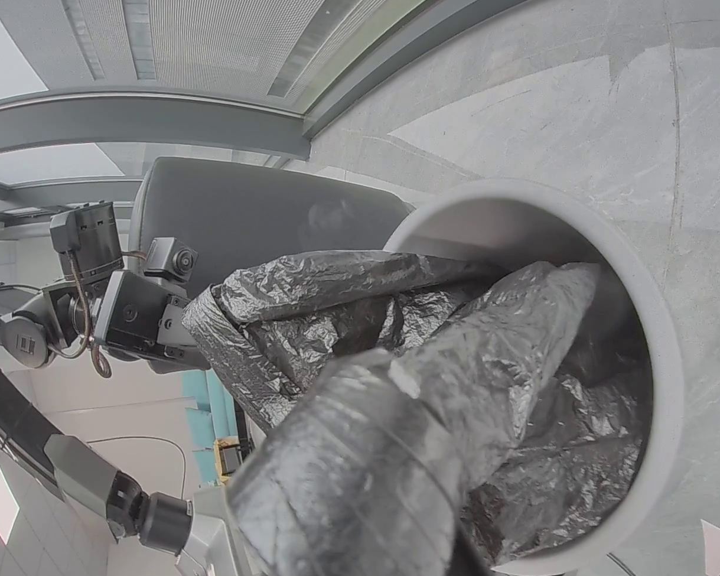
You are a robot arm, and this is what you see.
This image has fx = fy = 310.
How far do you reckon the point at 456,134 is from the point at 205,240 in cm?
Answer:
40.7 cm.
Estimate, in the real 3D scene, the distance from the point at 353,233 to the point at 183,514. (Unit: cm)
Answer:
46.9 cm.
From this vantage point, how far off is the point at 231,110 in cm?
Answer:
101.7 cm.
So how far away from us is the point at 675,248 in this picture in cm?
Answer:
19.6 cm.
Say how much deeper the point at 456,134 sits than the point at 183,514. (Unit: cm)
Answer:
14.2 cm.
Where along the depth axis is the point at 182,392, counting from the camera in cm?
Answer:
376.0 cm.
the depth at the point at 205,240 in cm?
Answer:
35.2 cm.
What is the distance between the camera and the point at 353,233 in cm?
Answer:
43.4 cm.
